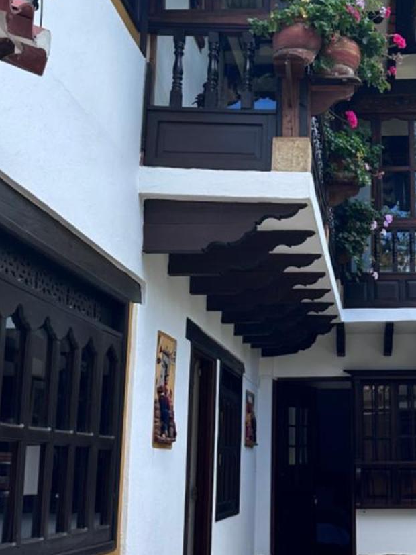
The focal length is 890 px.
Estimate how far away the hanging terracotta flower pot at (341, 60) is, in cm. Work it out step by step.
Endpoints: (342, 35), (342, 80)
Real size ≈ 27.4 cm
Size in the image = 80 - 35 = 45 px
Distance from the camera = focal length · real size / size in the image = 890 · 27.4 / 45 = 541.9 cm
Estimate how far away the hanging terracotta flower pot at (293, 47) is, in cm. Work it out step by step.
Endpoints: (272, 44), (321, 44)
Real size ≈ 29.0 cm
Size in the image = 321 - 272 = 49 px
Distance from the camera = focal length · real size / size in the image = 890 · 29.0 / 49 = 526.7 cm
